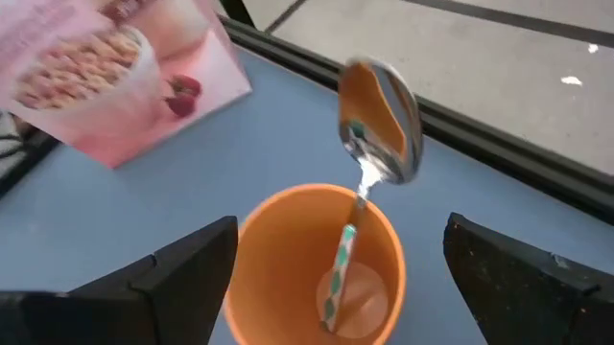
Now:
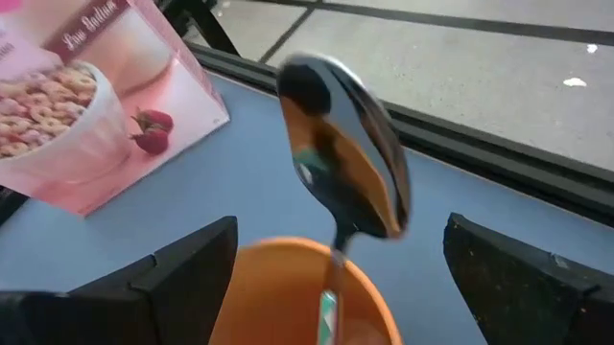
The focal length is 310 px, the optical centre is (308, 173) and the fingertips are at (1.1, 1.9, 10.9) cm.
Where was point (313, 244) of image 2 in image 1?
[339, 188]
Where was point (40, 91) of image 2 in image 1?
[92, 51]
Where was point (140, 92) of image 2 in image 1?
[177, 59]
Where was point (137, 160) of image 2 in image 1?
[167, 120]
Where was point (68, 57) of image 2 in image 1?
[119, 23]
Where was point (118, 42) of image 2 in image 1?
[164, 13]
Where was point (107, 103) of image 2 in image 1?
[147, 67]
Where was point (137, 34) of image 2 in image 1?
[181, 7]
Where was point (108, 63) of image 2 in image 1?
[153, 31]
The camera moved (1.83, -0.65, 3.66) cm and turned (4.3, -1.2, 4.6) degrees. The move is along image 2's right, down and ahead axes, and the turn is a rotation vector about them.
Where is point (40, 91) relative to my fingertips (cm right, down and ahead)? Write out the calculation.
Same point in image 1: (92, 51)
Lens distortion: small
Corrected for the turn = (92, 51) rotated by (-4.3, 1.2, -4.6) degrees = (99, 95)
Shift in x = 99 - 40 = 59 px
Pixels from centre = 99 - 308 = -209 px
Depth = (focal length * move right - pixels from centre * move ahead) / shift = (310 * 1.83 - (-209) * 3.66) / 59 = (567.3 - (-764.94)) / 59 = 1332.24 / 59 = 22.6 cm
Right of the camera ≈ -19.8 cm
Down from the camera ≈ -6.0 cm
From the fingertips = (right, down, depth) - fingertips = (-19.8, -6.0, 22.6) - (1.1, 1.9, 10.9) = (-20.9, -7.9, 11.7) cm
Between the fingers? no
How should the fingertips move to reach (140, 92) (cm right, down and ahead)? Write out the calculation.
Same point in image 1: (177, 59)
Lens distortion: small
Corrected for the turn = (177, 59) rotated by (-4.3, 1.2, -4.6) degrees = (180, 96)
Shift in x = 180 - 140 = 40 px
Pixels from centre = 180 - 308 = -128 px
Depth = (focal length * move right - pixels from centre * move ahead) / shift = (310 * 1.83 - (-128) * 3.66) / 40 = (567.3 - (-468.48)) / 40 = 1035.78 / 40 = 25.9 cm
Right of the camera ≈ -14.1 cm
Down from the camera ≈ -6.9 cm
From the fingertips = (right, down, depth) - fingertips = (-14.1, -6.9, 25.9) - (1.1, 1.9, 10.9) = (-15.2, -8.8, 15.0) cm
Between the fingers? no
